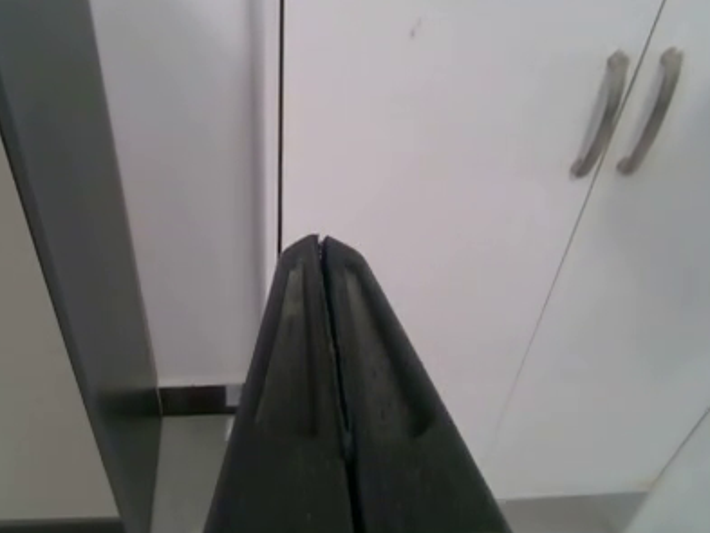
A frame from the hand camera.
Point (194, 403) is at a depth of 91.5 cm.
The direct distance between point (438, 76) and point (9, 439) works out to 52.2 cm.
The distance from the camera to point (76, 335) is 49.5 cm.
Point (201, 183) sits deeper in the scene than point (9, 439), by 13.7 cm.
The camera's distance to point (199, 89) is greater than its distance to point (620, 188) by 13.6 cm.
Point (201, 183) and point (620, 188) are 43.5 cm apart.
